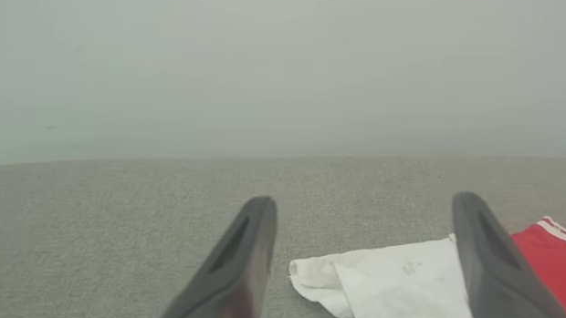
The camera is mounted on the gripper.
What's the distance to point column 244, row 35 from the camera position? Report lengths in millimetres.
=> 590 millimetres
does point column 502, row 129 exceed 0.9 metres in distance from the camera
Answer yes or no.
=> no
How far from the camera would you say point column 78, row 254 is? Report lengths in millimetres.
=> 342 millimetres
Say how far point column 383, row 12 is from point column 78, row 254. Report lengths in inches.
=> 16.9 inches
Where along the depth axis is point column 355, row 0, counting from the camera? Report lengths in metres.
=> 0.559 metres
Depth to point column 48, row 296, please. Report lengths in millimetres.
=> 308 millimetres
